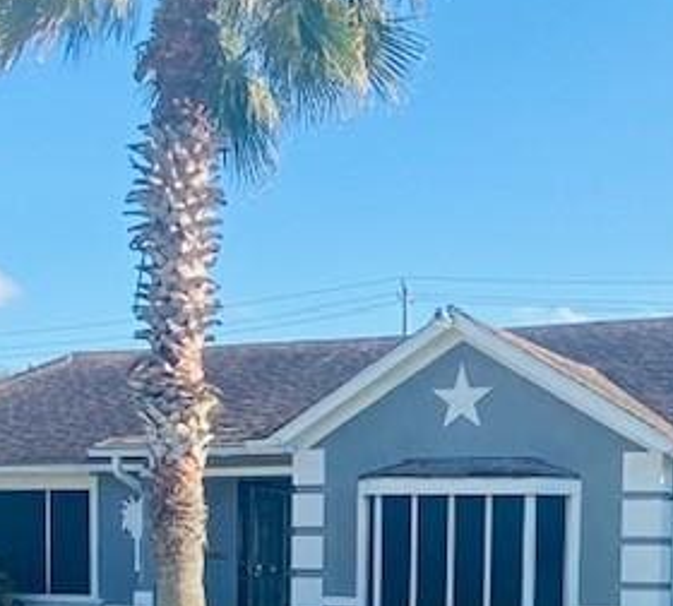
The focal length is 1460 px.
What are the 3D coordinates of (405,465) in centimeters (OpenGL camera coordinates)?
(77, -181, -1635)

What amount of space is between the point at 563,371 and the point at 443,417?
1.54 m

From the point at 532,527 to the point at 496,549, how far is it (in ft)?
1.58

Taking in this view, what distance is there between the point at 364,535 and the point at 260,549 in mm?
2604

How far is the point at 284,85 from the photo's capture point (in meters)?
14.3

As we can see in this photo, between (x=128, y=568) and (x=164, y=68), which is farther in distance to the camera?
(x=128, y=568)

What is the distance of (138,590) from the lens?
18404 mm

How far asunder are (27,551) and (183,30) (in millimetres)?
8871

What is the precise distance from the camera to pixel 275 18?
14.0 meters

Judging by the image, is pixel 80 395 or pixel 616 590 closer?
pixel 616 590

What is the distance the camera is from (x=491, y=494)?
15742mm

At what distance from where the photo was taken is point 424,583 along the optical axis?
52.6 ft

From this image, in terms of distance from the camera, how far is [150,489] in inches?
542

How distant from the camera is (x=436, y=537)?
1604cm

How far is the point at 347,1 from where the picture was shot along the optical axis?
13933 millimetres

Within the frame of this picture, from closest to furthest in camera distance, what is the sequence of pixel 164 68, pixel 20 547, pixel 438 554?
1. pixel 164 68
2. pixel 438 554
3. pixel 20 547

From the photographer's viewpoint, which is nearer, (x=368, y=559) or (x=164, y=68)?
(x=164, y=68)

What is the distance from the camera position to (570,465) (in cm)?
1545

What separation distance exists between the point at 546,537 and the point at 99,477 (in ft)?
20.7

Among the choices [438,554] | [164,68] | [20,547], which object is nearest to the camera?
[164,68]

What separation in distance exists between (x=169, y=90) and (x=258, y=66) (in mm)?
1225

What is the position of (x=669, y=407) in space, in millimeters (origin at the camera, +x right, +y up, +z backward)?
(3785, -1187, -16517)

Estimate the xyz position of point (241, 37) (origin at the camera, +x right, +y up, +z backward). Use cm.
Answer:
(-95, 267, -1466)
